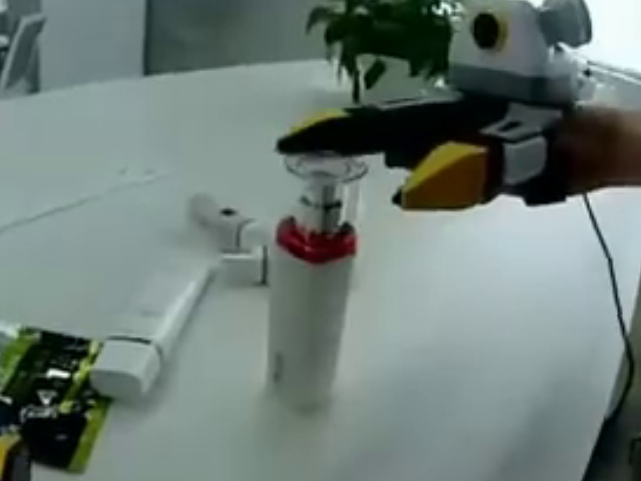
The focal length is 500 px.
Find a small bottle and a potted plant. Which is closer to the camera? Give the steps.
Small bottle: at (311, 266), depth ~ 26.4 cm
Potted plant: at (405, 22), depth ~ 94.0 cm
Depths: 26.4 < 94.0
Answer: small bottle
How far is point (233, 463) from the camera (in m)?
0.27
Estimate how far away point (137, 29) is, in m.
2.90
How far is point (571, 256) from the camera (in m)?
0.56
